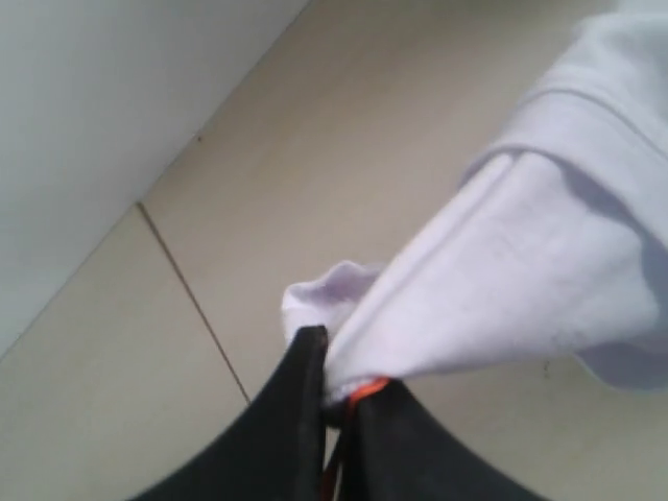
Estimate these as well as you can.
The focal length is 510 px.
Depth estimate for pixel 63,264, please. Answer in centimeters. 71.7
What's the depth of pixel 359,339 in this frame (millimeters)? 107
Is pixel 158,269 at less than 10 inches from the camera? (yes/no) no
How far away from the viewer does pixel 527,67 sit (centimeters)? 47.6
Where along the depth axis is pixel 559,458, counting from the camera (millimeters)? 407
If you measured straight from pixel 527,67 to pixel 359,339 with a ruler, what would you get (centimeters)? 44.2
